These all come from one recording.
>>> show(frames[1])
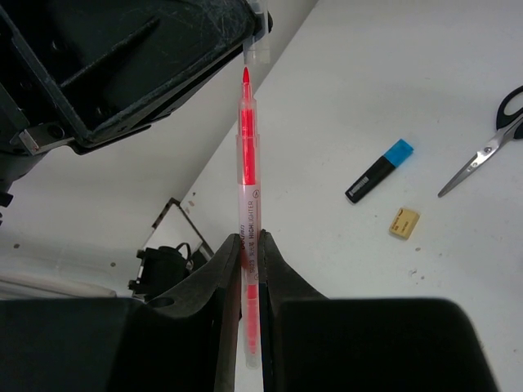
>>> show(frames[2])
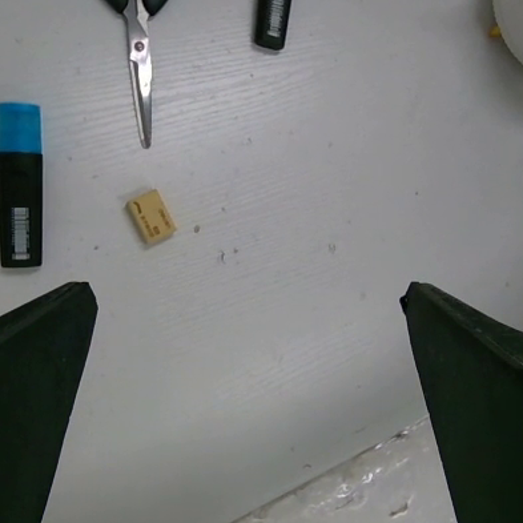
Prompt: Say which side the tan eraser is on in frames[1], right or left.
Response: right

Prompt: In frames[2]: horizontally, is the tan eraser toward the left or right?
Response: left

